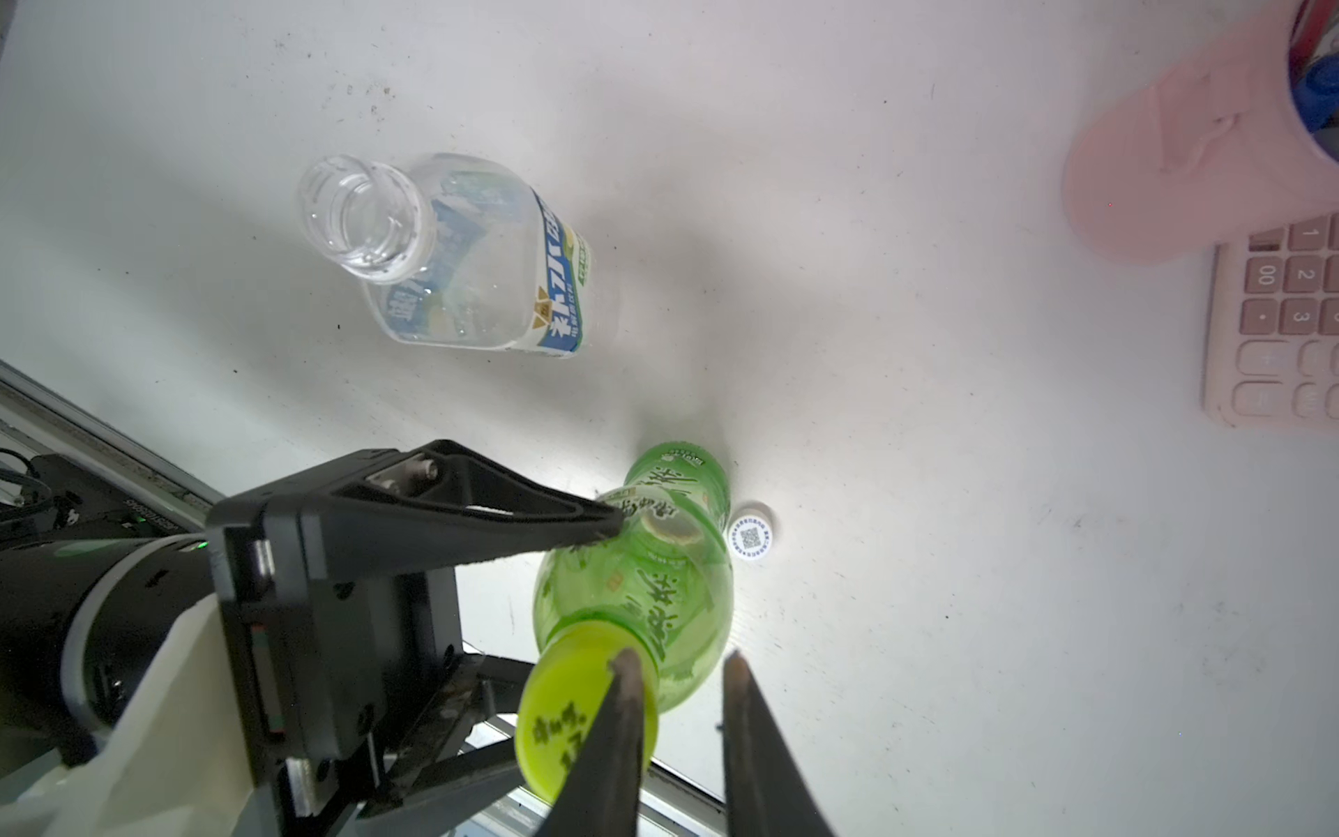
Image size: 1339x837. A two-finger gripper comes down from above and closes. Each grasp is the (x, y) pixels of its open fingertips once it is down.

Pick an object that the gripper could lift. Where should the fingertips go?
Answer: [[422, 116], [423, 351]]

